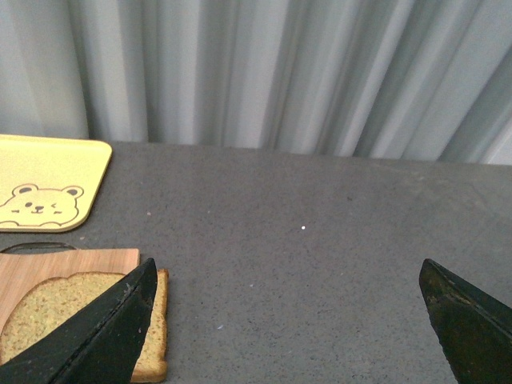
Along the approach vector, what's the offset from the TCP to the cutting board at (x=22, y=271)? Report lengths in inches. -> approximately 7.4 inches
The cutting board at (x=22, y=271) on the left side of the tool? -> yes
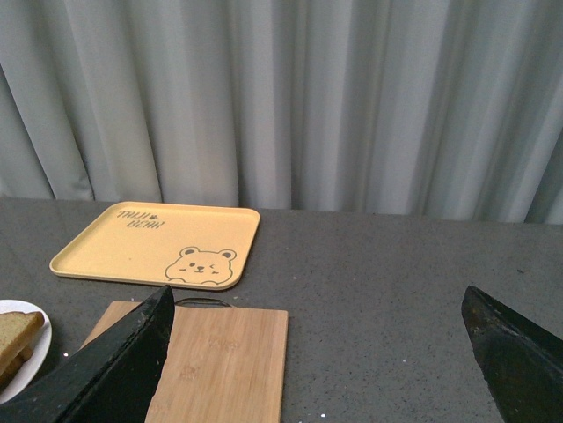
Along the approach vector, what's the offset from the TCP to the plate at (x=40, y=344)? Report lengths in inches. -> approximately 7.8 inches
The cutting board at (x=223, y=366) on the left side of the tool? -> yes
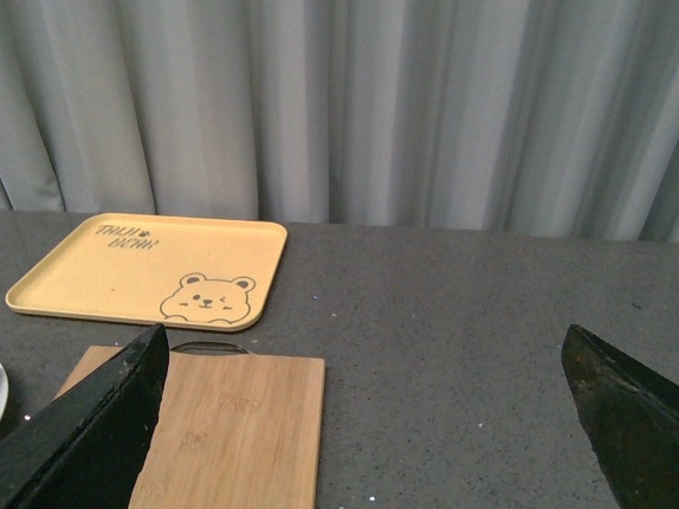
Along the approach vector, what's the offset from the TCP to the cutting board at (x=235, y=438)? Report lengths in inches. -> approximately 6.6 inches
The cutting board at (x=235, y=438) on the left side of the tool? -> yes
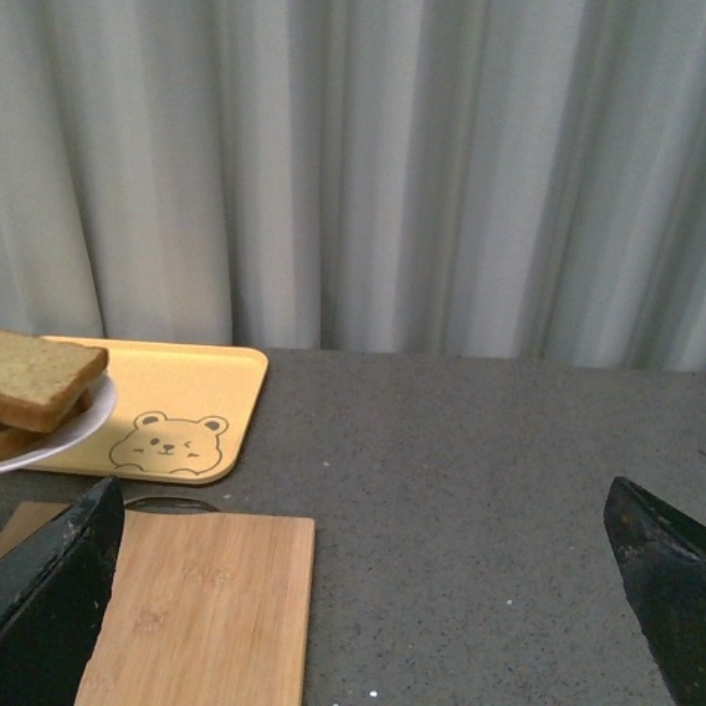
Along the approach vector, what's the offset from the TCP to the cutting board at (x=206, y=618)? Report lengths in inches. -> approximately 6.5 inches
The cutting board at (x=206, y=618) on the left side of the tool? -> yes
